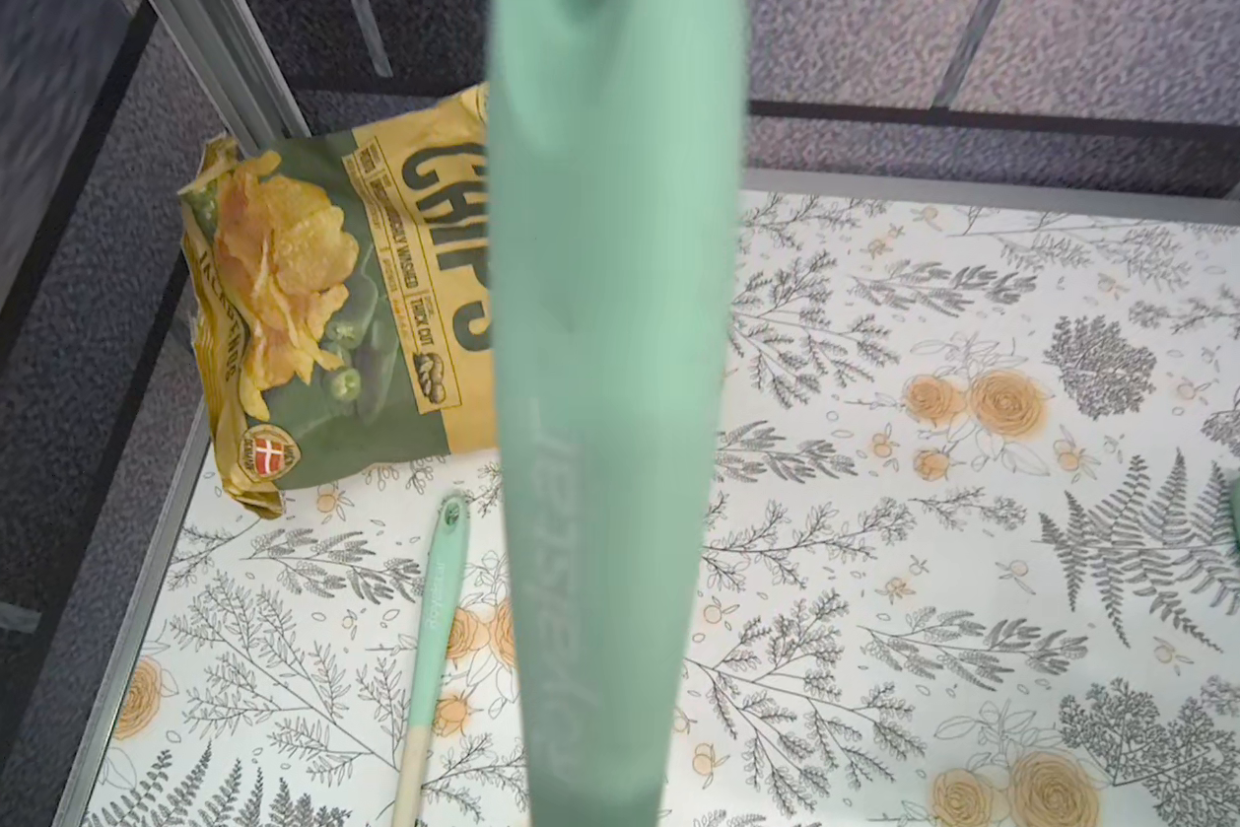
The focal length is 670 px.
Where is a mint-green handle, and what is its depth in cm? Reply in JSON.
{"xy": [453, 516], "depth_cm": 36.7}
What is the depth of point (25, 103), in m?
0.315
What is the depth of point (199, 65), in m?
0.416
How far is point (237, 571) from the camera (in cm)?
36.6
